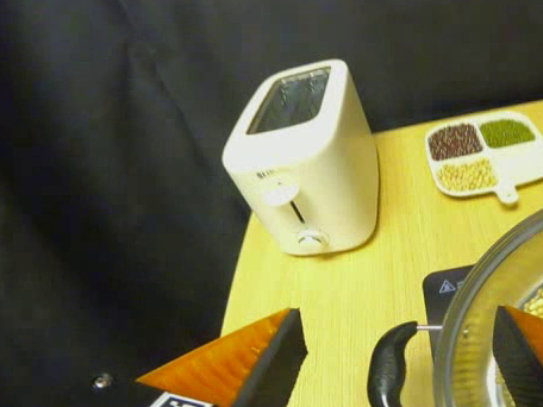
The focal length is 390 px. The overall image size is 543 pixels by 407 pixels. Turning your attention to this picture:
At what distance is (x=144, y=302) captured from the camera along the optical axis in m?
0.544

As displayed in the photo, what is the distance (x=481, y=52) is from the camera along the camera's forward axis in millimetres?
414

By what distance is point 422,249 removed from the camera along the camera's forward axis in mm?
375

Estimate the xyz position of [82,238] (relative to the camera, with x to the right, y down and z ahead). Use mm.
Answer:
(-263, 61, 475)

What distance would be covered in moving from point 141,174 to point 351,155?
30.8 centimetres

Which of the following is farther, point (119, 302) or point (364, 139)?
point (119, 302)

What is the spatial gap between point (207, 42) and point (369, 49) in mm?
231

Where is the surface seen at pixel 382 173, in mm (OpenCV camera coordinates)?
(146, -45, 485)

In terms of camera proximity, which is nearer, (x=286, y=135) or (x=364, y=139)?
(x=286, y=135)

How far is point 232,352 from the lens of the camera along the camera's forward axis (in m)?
0.116

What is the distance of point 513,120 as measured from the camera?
42.7 centimetres

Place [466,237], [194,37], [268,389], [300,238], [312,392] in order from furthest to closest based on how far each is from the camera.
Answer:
[194,37] > [300,238] > [466,237] > [312,392] > [268,389]

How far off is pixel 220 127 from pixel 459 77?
358mm

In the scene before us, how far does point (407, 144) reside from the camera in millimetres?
505

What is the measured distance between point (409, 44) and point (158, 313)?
57.5 centimetres

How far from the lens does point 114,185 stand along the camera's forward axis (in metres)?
0.499

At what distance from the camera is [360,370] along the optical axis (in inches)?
12.31

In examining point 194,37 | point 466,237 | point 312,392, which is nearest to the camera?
point 312,392

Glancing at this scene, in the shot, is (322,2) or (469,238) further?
(322,2)

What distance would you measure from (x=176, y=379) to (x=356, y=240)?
0.331 meters

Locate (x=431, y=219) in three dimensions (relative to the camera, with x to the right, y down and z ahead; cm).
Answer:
(17.6, 2.3, 39.6)

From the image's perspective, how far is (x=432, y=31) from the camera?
1.345 ft

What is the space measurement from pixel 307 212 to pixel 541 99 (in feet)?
1.339
